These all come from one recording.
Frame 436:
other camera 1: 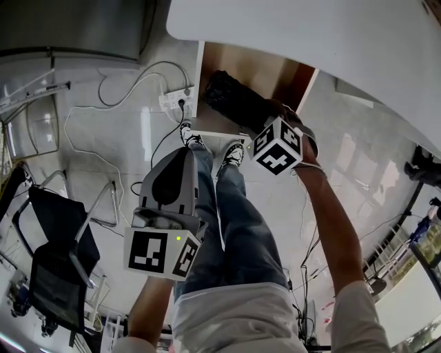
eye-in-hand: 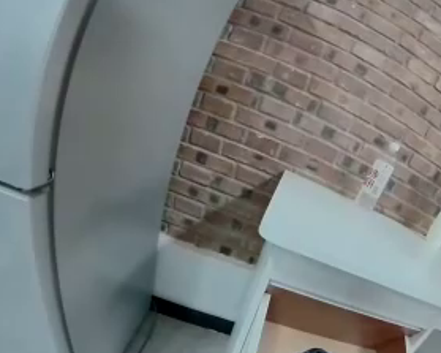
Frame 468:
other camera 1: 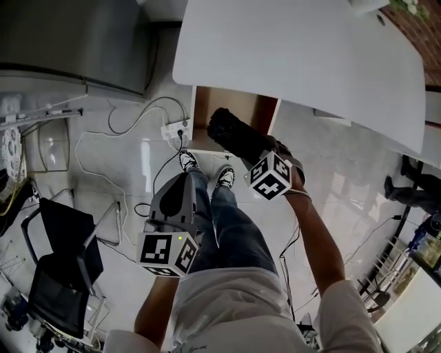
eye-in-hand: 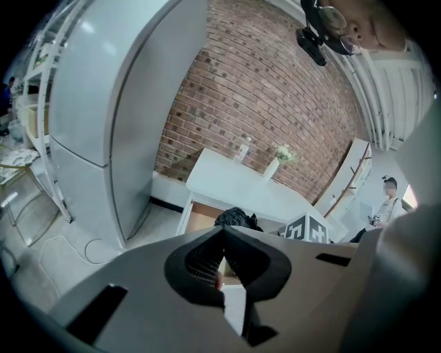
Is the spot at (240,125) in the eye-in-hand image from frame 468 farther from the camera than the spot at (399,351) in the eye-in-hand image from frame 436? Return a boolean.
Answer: True
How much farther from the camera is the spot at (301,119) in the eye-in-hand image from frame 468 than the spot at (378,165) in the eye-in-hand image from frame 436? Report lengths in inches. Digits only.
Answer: 5.8
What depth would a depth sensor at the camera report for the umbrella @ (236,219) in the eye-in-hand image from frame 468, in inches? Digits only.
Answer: 8.4
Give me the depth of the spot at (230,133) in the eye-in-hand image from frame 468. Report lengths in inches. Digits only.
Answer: 31.0
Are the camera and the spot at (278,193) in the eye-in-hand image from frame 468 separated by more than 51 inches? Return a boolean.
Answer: False
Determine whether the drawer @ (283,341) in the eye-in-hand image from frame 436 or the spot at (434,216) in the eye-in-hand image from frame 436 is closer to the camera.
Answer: drawer @ (283,341) in the eye-in-hand image from frame 436
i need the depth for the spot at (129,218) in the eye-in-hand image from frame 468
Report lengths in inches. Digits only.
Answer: 21.3
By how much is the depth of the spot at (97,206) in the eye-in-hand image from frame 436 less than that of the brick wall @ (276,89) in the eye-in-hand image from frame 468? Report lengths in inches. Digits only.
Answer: 6.6
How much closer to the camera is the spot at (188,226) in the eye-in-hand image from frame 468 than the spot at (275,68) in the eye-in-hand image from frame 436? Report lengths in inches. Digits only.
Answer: 13.1
